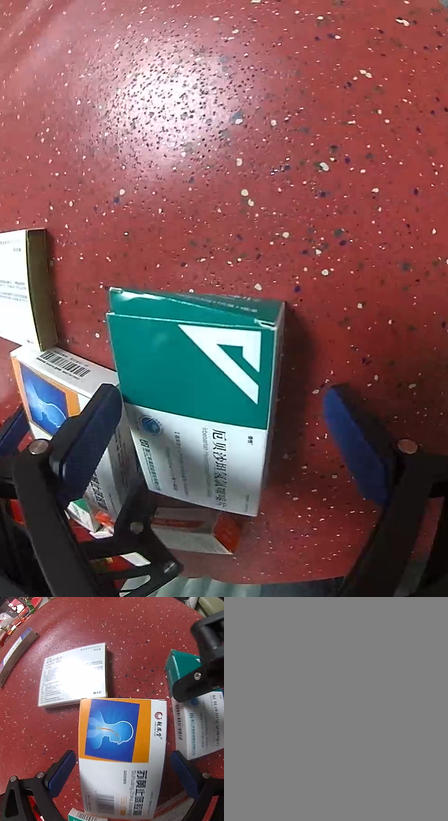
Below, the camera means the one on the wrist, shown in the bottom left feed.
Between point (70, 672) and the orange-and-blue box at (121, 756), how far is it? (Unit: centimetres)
around 11.3 centimetres
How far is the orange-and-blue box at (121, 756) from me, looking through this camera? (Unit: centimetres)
around 9.7 centimetres
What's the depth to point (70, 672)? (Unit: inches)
around 5.1 inches
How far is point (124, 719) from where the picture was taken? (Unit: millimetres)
around 102 millimetres
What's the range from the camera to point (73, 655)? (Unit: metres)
around 0.132 metres
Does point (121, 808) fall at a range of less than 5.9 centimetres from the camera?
no
